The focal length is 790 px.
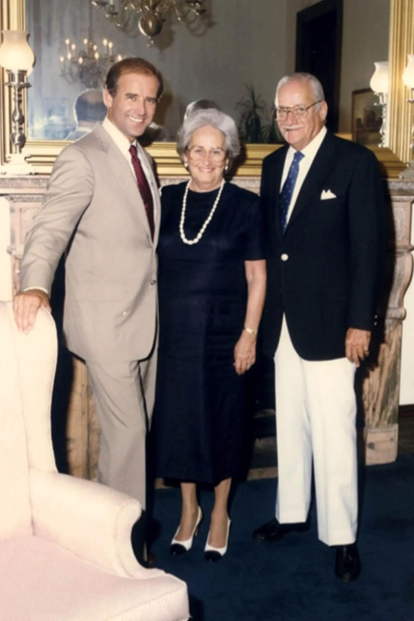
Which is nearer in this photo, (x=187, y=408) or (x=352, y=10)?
(x=187, y=408)

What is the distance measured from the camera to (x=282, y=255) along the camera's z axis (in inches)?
109

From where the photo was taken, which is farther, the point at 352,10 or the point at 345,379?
the point at 352,10

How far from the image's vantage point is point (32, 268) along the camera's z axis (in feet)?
7.52

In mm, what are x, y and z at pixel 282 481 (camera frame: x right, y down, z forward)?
(290, 655, 3039)

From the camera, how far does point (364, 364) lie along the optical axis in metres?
3.96

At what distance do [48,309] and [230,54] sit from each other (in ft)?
6.28

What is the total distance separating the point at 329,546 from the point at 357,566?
0.15 metres

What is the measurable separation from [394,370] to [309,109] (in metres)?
1.75

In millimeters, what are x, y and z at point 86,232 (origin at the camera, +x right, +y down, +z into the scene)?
(-379, -247, 2498)

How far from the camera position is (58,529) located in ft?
6.51

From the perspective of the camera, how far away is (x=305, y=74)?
2734 millimetres

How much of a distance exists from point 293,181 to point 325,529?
1.26 m

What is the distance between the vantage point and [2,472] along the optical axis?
79.8 inches

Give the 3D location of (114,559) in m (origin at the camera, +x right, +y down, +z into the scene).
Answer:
(-0.22, 0.58, 1.85)

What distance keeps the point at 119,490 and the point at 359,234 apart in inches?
46.0

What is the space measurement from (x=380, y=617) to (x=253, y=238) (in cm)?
132

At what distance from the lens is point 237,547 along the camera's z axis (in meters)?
3.05

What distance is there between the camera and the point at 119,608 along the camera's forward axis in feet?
5.62

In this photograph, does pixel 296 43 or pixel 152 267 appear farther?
pixel 296 43

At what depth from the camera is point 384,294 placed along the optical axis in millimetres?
3955
